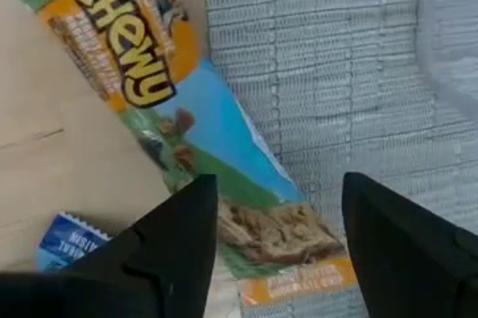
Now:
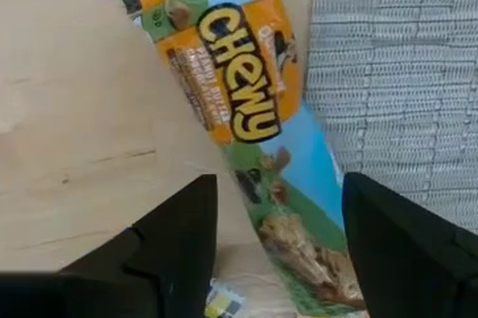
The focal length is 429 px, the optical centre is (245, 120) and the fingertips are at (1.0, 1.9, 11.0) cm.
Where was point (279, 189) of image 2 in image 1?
[184, 152]
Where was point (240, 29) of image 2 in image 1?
out of view
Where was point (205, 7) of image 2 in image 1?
out of view
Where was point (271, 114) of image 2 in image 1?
[162, 75]
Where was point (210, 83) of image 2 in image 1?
[95, 50]
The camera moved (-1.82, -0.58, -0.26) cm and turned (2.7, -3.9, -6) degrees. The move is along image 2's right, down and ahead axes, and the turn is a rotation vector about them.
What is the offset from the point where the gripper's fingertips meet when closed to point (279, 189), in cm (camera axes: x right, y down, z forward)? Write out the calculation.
Match in image 1: (184, 152)
Lens distortion: small
Corrected for the turn = (184, 152) rotated by (-2.7, 3.9, 6) degrees = (209, 167)
Shift in x = 209 - 279 = -70 px
Pixels from centre = 209 - 245 = -36 px
Depth = (focal length * move right - pixels from centre * move ahead) / shift = (429 * (-1.82) - (-36) * (-0.26)) / (-70) = (-780.78 - 9.36) / (-70) = -790.14 / (-70) = 11.3 cm
Right of the camera = (x - centre x) * depth / focal length = (279 - 245) * 11.3 / 429 = 0.9 cm
Down from the camera = (y - centre y) * depth / focal length = (189 - 120) * 11.3 / 429 = 1.8 cm
Offset = (right, down, depth) - fingertips = (0.9, 1.8, 11.3) - (1.0, 1.9, 11.0) = (-0.1, -0.1, 0.3) cm
Between the fingers? yes
